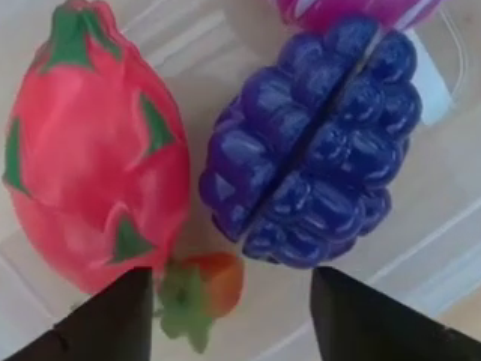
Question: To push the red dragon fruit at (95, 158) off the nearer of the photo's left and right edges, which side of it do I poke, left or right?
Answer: right

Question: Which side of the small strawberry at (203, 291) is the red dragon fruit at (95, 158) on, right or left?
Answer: left

